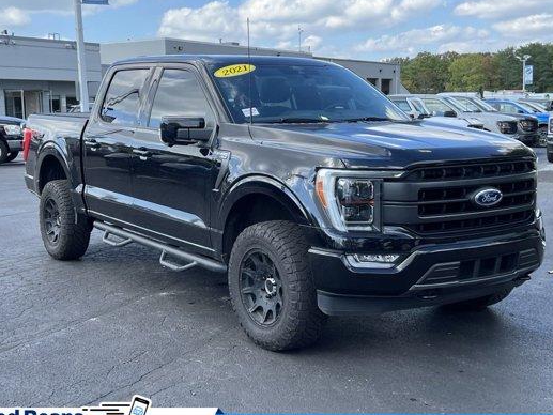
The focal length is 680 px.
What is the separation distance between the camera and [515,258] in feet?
14.1

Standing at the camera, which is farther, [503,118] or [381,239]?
[503,118]

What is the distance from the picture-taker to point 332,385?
13.0ft

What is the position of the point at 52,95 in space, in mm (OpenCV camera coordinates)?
(-14219, -7111, 42789)

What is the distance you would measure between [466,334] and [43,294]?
3476 mm

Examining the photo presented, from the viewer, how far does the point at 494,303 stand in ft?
17.1

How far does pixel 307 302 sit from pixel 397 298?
0.54m

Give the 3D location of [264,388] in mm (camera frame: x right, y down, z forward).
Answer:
(-68, 1038, 3903)

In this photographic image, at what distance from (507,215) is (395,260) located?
92 cm

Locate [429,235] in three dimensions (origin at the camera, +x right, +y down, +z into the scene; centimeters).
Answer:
(89, 16, 398)

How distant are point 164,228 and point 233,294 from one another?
3.49 feet

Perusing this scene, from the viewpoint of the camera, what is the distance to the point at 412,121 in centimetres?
537

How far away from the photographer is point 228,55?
5578mm

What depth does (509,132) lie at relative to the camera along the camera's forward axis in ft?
62.1

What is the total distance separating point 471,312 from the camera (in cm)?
528

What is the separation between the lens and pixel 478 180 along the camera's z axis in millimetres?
4122

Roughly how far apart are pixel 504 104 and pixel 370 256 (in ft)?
71.3

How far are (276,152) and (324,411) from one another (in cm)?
161

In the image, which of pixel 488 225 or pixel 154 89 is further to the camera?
pixel 154 89

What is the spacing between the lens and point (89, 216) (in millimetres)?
6532

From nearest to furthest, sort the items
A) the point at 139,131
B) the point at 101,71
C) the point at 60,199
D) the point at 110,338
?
the point at 110,338 < the point at 139,131 < the point at 60,199 < the point at 101,71

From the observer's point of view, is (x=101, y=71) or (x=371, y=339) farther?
(x=101, y=71)

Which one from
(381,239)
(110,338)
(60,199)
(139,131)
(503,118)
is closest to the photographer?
(381,239)
